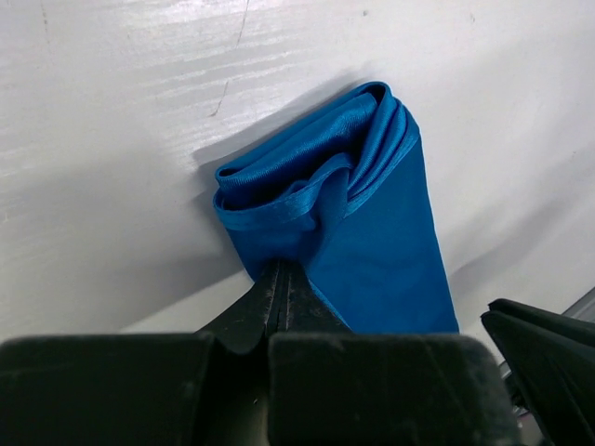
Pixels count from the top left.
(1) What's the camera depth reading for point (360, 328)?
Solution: Measured from the camera, point (360, 328) is 7.8 inches away.
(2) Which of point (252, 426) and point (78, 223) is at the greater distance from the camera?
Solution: Seen from the camera, of point (252, 426) and point (78, 223) the further one is point (78, 223).
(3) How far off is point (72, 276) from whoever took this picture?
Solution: The distance between the lens and point (72, 276) is 4.6 inches.
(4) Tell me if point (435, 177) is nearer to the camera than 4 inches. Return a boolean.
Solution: False
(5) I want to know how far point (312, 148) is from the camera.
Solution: The estimated depth of point (312, 148) from the camera is 5.0 inches.
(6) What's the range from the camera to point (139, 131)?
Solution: The camera is separated from point (139, 131) by 4.3 inches.
